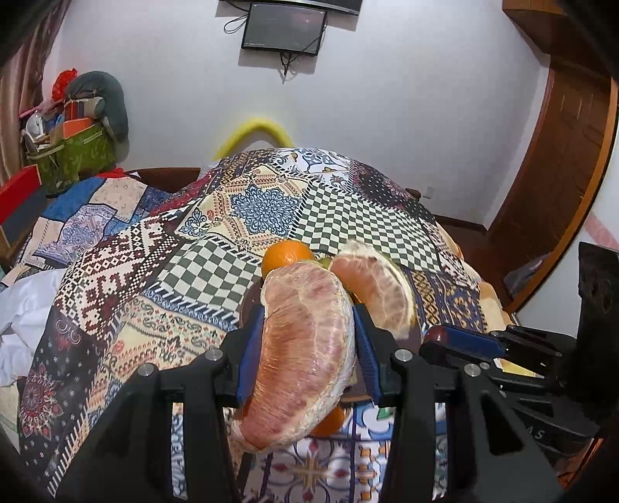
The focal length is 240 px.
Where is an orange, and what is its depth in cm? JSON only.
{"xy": [286, 252], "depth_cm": 24.1}
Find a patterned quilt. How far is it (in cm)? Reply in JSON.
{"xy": [158, 294], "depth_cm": 20.8}
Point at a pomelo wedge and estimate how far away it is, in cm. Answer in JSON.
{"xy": [366, 273], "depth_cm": 22.8}
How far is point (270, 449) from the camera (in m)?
0.071
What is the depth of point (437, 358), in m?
0.127
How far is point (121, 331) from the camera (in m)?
0.162
